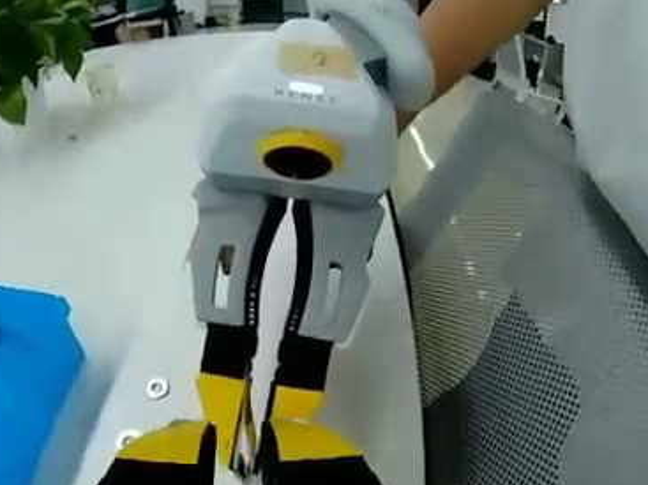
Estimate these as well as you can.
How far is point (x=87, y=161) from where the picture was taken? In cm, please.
Its depth is about 44.4 centimeters.

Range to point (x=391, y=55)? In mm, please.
Point (x=391, y=55) sits about 114 millimeters away.

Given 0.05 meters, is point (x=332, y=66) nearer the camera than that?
No

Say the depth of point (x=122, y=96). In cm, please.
69.9 centimeters from the camera.

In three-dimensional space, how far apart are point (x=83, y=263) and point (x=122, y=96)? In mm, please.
My estimate is 586 millimeters.

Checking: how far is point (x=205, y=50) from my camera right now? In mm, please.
Maybe 1121 millimeters.

